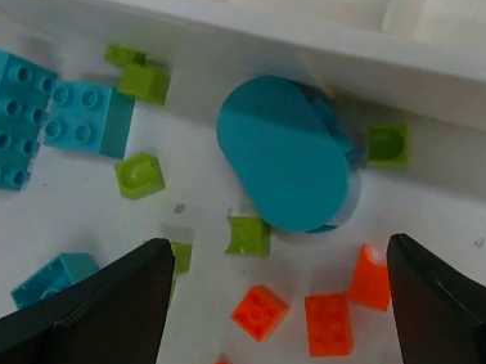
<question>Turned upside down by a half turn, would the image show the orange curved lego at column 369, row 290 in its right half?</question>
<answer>no</answer>
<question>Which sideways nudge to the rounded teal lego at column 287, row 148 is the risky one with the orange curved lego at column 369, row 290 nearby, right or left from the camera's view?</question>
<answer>right</answer>
